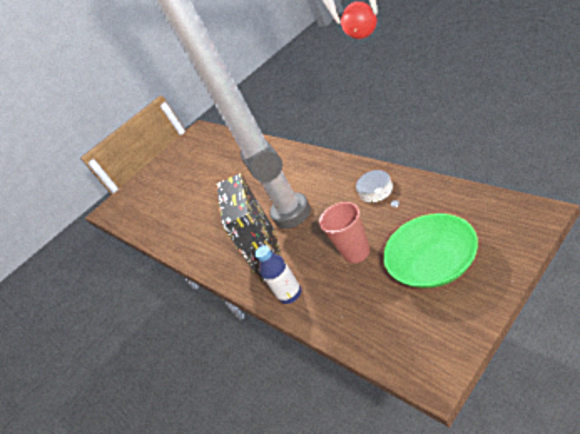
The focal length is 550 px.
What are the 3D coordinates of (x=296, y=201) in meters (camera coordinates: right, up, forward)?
(0.020, 0.039, 1.367)

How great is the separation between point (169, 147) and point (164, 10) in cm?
93.0

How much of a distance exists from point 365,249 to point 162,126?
1480 millimetres

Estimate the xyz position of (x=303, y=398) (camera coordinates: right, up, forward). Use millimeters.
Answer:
(54, -673, 2047)

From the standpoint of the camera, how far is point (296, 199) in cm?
136.8

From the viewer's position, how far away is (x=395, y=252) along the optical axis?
1130 mm

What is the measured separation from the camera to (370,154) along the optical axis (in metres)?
2.941

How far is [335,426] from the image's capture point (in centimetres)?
191.2

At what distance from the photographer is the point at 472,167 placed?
254.4 centimetres

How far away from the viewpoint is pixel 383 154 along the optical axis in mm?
2894

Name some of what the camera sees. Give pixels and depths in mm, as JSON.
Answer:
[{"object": "bottle", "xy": [278, 276], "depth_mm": 1140}, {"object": "can", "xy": [375, 186], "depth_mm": 1299}, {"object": "box", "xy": [246, 221], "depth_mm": 1166}, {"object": "cup", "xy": [348, 237], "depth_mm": 1134}]

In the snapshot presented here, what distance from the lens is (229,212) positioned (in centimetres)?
118.6

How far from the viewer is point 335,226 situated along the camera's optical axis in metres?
1.202
